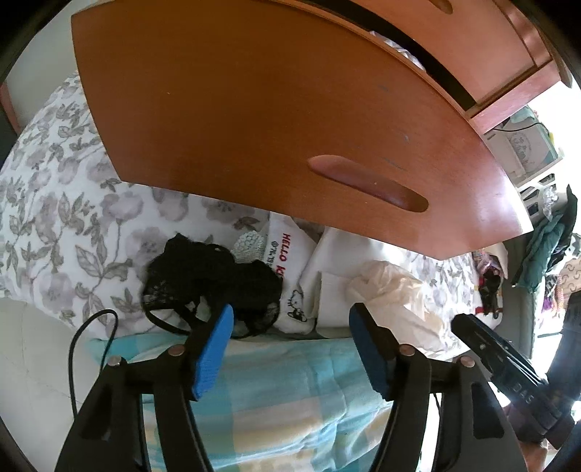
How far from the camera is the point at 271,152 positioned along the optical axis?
0.113 meters

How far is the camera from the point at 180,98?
7.6 cm

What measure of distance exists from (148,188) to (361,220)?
10.76 inches

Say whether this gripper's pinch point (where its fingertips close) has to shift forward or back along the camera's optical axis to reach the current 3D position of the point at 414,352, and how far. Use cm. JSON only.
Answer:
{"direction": "back", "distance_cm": 6.4}

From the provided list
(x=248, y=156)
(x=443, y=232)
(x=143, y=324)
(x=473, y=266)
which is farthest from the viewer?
(x=473, y=266)

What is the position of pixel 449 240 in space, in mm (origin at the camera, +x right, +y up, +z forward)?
(170, 9, 193)

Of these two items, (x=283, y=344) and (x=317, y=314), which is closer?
(x=283, y=344)

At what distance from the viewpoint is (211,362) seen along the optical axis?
77 mm

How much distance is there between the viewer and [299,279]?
0.260 m

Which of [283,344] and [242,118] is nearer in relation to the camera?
[242,118]

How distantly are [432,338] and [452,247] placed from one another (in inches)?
4.19

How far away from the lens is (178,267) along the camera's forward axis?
0.213 m

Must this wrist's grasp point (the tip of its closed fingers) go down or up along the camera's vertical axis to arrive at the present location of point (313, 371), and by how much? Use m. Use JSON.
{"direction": "down", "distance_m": 0.059}

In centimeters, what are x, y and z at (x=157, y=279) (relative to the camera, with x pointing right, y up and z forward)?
(-14.8, -3.4, 21.6)

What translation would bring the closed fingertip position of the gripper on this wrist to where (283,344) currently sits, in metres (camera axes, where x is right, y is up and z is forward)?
(-0.005, -0.048, 0.051)

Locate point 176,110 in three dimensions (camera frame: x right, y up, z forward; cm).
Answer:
(-5.5, 6.7, 8.2)

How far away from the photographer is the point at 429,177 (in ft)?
0.368

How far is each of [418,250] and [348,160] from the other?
176 mm

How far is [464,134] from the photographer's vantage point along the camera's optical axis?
2.91 inches

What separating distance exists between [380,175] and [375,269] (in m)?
0.147

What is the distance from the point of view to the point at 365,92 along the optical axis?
70 millimetres

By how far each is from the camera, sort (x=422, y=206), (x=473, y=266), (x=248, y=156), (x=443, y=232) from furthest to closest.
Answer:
1. (x=473, y=266)
2. (x=443, y=232)
3. (x=422, y=206)
4. (x=248, y=156)

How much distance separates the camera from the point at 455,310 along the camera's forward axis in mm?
433

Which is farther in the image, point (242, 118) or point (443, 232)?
point (443, 232)

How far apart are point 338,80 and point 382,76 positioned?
0.058 ft

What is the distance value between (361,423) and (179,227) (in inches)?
11.79

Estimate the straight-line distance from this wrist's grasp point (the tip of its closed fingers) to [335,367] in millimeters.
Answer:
79
